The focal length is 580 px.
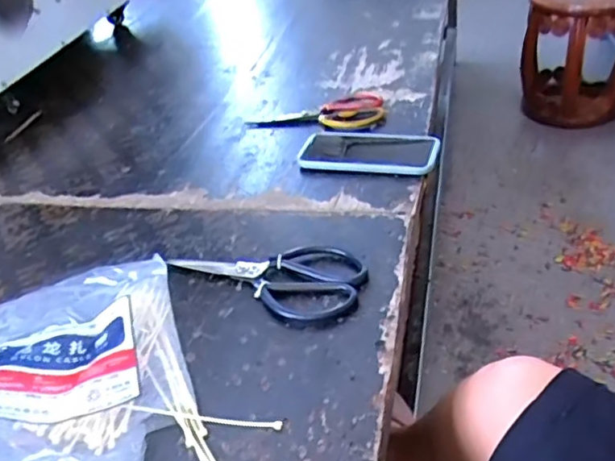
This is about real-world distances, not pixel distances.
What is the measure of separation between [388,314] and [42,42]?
83.5cm

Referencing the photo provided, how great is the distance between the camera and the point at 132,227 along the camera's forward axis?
26.27 inches

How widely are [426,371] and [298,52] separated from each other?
65.4 cm

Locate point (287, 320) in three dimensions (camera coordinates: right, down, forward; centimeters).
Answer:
(-1.7, 7.9, 51.3)

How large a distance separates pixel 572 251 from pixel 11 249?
114.6cm

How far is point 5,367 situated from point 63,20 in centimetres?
78.7

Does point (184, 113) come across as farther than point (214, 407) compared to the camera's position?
Yes

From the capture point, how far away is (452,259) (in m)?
1.358

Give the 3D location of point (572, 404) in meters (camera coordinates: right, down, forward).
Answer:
(0.180, 0.119, 0.380)

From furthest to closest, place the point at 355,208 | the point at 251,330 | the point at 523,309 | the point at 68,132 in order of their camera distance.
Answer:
the point at 523,309 > the point at 68,132 > the point at 355,208 > the point at 251,330

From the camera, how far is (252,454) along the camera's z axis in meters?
0.416

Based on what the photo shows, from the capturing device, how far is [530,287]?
125.7cm

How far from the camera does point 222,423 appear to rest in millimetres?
440

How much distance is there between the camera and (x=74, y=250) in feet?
2.134

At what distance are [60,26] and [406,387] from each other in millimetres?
856

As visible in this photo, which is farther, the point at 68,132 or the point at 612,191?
the point at 612,191

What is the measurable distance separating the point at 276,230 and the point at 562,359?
0.756 m

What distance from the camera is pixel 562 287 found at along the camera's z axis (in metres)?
1.238

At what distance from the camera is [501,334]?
116.2cm

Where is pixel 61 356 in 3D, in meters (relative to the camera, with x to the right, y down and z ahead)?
(-0.200, 0.103, 0.495)

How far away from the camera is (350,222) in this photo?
0.621m

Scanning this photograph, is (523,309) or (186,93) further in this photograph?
(523,309)

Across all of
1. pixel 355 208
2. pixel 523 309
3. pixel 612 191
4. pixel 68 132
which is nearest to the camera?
pixel 355 208
